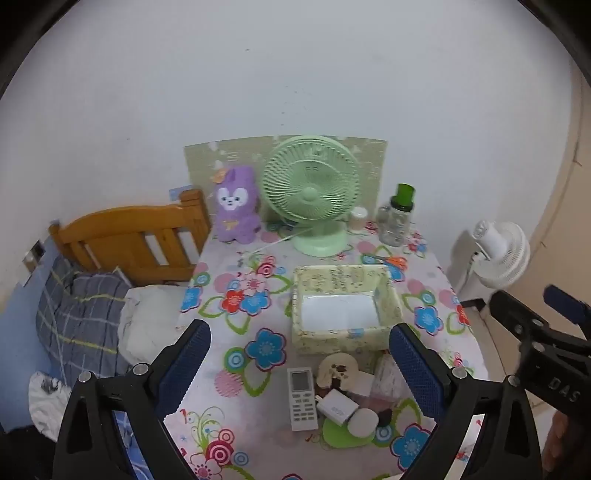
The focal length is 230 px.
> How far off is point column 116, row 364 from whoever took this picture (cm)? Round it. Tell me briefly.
Point column 116, row 364 appears at a camera distance of 58 cm.
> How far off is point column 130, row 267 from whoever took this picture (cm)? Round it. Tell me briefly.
Point column 130, row 267 appears at a camera distance of 83 cm.
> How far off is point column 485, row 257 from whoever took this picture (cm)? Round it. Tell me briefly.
Point column 485, row 257 appears at a camera distance of 67 cm.
